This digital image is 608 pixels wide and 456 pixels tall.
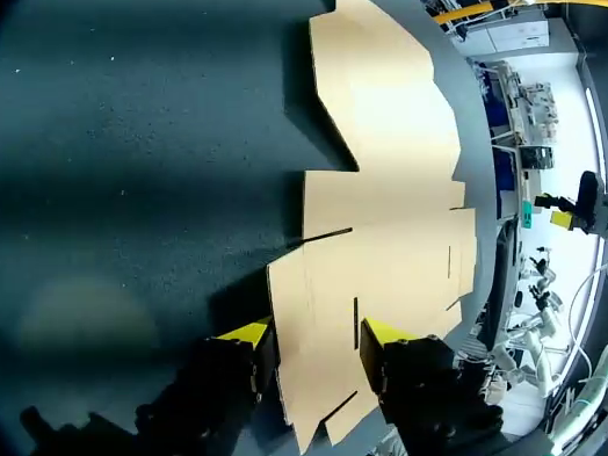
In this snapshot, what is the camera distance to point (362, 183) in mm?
162

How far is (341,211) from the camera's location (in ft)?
0.493

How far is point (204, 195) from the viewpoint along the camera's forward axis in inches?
4.03

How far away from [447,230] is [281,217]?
0.761ft

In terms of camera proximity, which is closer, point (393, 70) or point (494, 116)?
point (393, 70)

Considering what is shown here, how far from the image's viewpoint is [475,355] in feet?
4.704

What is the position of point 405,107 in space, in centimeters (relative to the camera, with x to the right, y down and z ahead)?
(9.5, -11.6, 19.9)

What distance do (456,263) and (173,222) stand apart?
33.9cm

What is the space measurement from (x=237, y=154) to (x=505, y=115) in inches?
179.92

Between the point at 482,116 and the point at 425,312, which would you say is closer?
the point at 425,312

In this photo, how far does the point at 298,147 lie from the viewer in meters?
0.132

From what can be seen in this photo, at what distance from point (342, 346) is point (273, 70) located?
0.183 m

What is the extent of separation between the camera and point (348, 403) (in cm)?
16.6

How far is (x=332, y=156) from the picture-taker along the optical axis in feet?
0.484

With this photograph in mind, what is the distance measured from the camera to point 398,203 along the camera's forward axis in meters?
0.191

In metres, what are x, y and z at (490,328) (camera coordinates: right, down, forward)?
(1.085, 0.598, 1.043)

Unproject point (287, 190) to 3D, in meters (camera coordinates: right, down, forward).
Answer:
(-0.009, -0.020, 0.129)

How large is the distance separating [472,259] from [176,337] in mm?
441

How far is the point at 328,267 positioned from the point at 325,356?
62 mm

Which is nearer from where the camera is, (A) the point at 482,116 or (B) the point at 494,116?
(A) the point at 482,116

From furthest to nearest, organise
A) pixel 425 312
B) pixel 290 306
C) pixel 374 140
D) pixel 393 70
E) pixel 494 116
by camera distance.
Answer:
pixel 494 116, pixel 425 312, pixel 393 70, pixel 374 140, pixel 290 306

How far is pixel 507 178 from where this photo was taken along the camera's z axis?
9.884ft

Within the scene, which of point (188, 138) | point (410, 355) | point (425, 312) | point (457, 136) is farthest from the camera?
point (457, 136)
